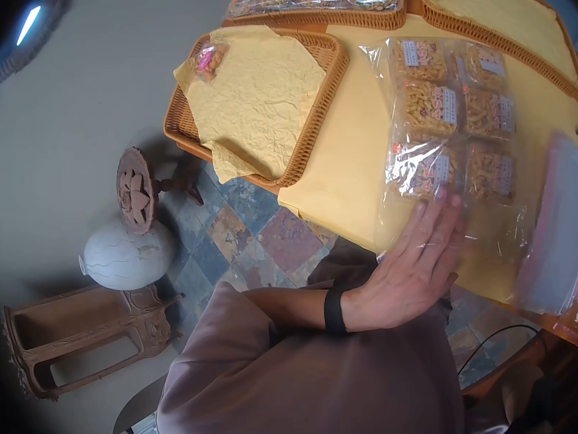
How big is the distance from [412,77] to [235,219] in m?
1.26

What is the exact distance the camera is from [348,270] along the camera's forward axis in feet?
1.43

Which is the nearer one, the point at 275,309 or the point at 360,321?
the point at 360,321

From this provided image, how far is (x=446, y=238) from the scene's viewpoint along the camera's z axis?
0.18 metres

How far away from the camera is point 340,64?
26.4 cm

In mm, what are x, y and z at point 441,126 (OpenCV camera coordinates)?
(170, -100, 190)

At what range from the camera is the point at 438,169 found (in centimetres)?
20.0

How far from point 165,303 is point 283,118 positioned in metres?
1.77

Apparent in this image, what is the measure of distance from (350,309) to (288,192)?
19.7cm

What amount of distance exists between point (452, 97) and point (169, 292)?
82.37 inches

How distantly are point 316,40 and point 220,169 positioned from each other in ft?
0.85

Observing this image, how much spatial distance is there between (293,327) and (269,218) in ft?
3.22

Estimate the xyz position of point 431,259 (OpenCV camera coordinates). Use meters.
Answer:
(0.140, 0.043, 0.183)

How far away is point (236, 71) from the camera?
0.34m

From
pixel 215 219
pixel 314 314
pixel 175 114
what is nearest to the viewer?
pixel 314 314

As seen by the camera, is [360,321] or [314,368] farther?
[360,321]

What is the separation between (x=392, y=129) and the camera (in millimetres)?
223

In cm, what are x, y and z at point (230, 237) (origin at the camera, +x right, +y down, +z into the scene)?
(-37.3, 13.3, 138.7)

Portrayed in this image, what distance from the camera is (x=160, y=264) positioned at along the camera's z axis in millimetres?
1404

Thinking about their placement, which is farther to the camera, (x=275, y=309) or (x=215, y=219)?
(x=215, y=219)

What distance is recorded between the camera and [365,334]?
254mm

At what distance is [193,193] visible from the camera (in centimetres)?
145.5

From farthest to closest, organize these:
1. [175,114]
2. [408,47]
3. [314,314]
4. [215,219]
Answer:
[215,219] → [175,114] → [314,314] → [408,47]
